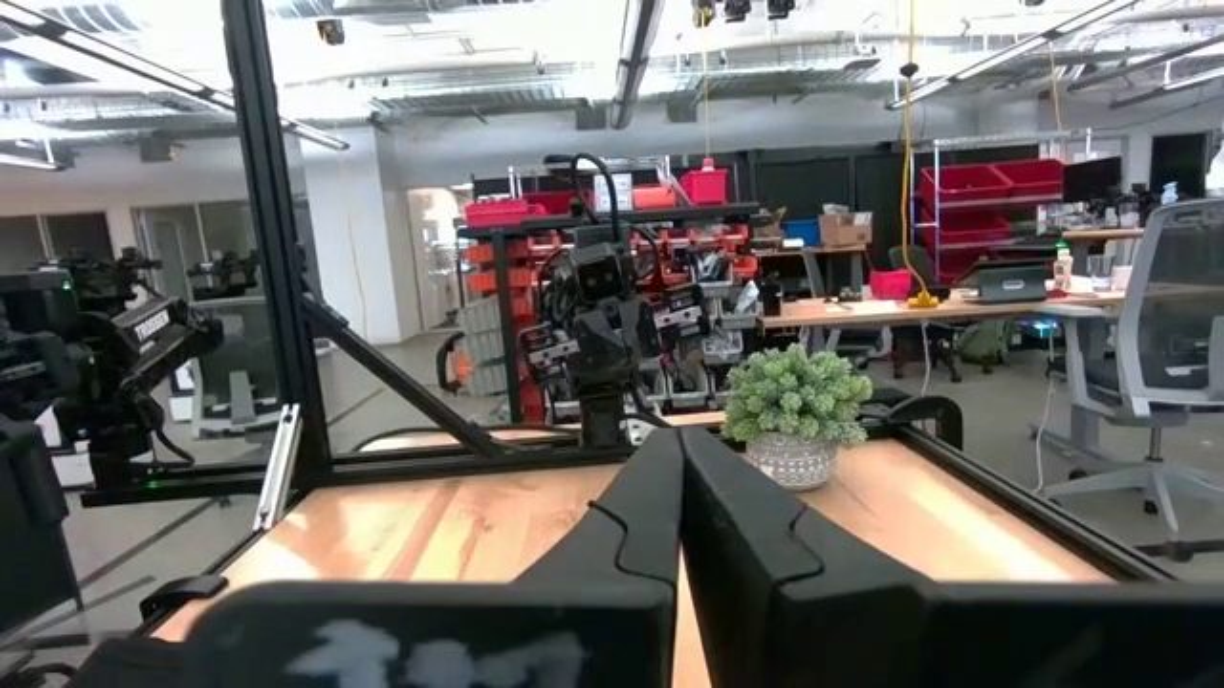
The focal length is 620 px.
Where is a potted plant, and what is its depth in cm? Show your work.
Location: (800, 392)
Endpoints: (745, 364), (838, 447)
Size in pixels = √((838 - 745)² + (447 - 364)²) = 125 px
True size ≈ 12.1 cm
Depth = focal length · true size / size in pixels = 620 · 12.1 / 125 = 60.0 cm
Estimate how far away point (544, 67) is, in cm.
466.8
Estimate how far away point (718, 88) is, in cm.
462.5
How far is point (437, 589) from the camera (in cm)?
3.5
